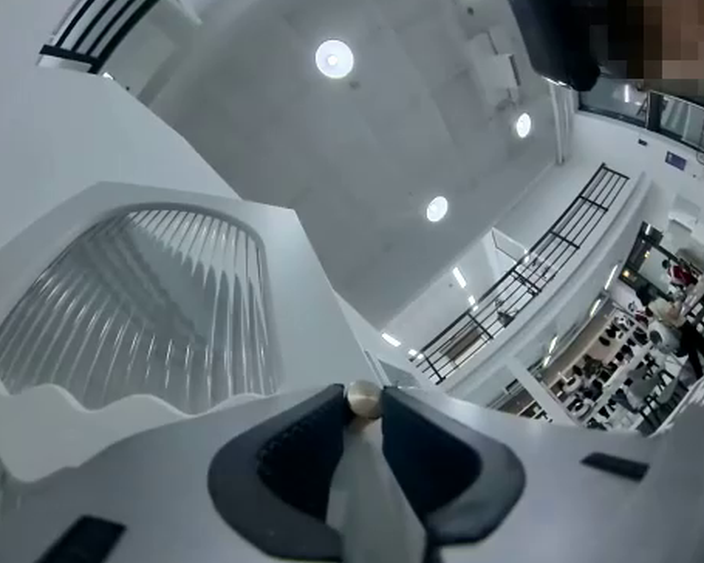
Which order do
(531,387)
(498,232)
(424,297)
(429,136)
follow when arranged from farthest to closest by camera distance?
(424,297)
(498,232)
(429,136)
(531,387)

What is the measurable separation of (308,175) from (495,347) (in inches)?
183.93

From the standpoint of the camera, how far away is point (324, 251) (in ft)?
17.18

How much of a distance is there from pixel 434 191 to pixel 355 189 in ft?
6.17

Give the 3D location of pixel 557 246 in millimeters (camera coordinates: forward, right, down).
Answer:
(3894, 4283, -702)

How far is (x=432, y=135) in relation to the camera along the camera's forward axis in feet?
13.81

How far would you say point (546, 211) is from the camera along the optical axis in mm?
4484

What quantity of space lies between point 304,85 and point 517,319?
544.4 centimetres

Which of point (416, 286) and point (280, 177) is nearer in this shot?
point (280, 177)

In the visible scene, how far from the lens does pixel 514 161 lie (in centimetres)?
497.8

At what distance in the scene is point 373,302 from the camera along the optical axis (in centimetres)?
636.4

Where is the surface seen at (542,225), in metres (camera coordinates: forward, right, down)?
(4.450, 4.425, -1.295)

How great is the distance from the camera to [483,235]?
588.3 cm

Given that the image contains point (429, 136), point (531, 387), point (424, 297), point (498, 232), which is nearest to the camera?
point (531, 387)

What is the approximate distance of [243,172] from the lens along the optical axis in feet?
12.32

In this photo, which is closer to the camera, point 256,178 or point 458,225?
point 256,178

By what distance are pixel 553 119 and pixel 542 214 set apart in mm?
2922

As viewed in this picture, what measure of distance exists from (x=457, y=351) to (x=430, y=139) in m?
4.60

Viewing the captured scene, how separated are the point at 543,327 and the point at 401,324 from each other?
374.7cm

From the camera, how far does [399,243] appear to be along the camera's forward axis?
5.64 metres

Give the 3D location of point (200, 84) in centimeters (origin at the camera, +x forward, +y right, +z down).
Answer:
(259.9, -238.6, -305.1)

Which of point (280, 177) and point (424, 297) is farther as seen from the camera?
point (424, 297)

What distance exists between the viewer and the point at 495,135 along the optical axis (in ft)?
14.63
